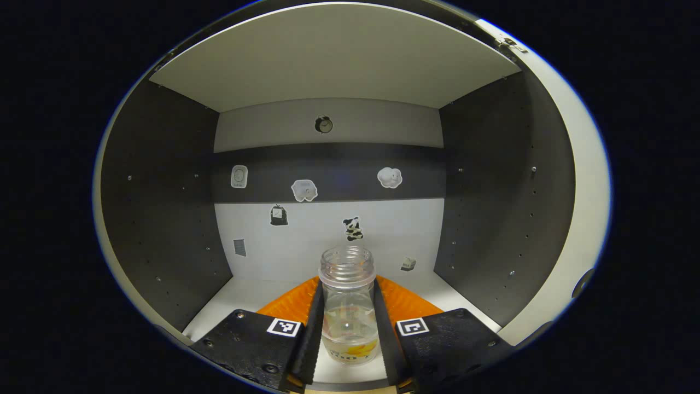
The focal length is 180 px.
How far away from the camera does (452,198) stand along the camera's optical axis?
0.292m

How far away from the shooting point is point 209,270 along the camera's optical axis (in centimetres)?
22.4

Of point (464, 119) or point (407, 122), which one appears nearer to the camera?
point (464, 119)

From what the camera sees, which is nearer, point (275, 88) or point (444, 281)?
point (275, 88)

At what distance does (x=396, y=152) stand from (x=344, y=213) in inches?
6.03

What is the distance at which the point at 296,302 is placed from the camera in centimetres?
9.6

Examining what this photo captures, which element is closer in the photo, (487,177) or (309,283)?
(309,283)

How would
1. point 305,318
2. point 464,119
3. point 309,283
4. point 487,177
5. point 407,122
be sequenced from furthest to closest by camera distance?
point 407,122
point 464,119
point 487,177
point 309,283
point 305,318

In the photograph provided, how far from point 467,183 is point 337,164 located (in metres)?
0.227

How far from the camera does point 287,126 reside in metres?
0.274

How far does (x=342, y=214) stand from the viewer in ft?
0.985

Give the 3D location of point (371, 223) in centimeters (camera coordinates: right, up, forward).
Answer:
(3.9, -4.8, 30.6)

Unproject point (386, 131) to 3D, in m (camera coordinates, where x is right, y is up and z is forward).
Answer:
(0.068, 0.142, 0.291)

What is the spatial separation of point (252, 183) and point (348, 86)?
25.4 centimetres

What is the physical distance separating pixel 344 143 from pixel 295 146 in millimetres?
86

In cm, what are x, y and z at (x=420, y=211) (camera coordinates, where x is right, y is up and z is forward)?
(13.5, -2.5, 31.1)

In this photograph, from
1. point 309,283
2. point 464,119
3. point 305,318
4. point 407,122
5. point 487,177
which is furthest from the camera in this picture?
point 407,122

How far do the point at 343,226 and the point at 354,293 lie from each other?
7.55 inches

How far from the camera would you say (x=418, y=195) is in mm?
306

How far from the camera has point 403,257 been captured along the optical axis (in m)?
0.325

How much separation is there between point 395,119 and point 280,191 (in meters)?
0.257

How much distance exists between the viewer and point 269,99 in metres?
0.254

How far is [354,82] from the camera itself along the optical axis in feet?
0.730
